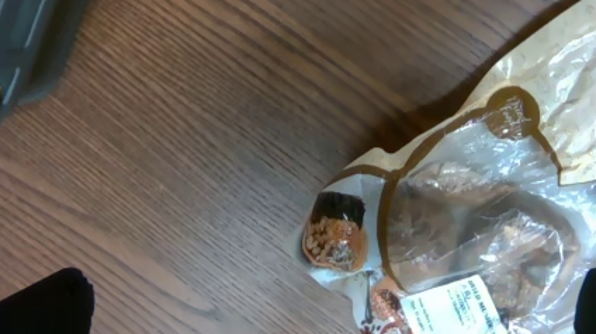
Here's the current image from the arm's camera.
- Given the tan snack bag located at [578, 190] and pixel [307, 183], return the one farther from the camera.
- Pixel [307, 183] is more distant.
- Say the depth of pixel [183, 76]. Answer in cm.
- The depth is 24.3 cm.
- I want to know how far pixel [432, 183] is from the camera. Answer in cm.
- Close to 20.0 cm.
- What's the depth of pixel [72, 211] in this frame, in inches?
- It's 11.3 in away.
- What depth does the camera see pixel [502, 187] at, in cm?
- Looks like 19.4 cm.
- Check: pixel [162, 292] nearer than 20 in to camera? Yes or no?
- Yes.
